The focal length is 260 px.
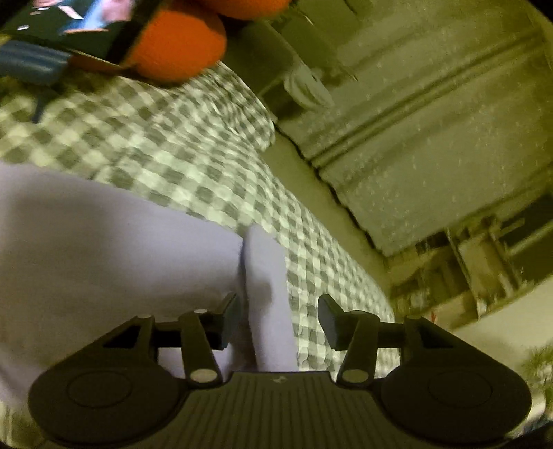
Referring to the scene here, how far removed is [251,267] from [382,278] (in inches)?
85.06

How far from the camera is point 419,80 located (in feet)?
4.314

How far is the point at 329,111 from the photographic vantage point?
160.8 centimetres

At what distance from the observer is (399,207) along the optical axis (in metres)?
1.957

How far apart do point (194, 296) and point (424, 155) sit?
197.8 cm

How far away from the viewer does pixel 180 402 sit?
0.048 metres

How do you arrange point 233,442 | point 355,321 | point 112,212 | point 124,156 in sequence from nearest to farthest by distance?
point 233,442 < point 355,321 < point 112,212 < point 124,156

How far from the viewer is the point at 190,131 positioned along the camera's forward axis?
274 millimetres

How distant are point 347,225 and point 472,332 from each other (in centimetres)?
142.5

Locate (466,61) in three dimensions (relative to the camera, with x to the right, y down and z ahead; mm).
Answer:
(1303, -1243, 1096)

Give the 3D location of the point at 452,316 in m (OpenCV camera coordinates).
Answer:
(1.434, 0.637, 1.703)

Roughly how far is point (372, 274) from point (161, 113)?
1.986 metres

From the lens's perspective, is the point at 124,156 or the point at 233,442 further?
the point at 124,156

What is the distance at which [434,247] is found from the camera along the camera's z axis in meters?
2.109

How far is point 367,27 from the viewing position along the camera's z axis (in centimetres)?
116.9

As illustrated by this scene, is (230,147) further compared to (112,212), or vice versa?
(230,147)

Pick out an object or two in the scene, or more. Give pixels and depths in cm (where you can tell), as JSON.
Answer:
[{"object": "checked bedspread", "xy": [165, 144], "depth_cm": 21.2}, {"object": "stand", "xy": [33, 62]}, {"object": "pale lilac garment", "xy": [103, 248], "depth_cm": 13.5}]

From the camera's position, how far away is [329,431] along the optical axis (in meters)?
0.040
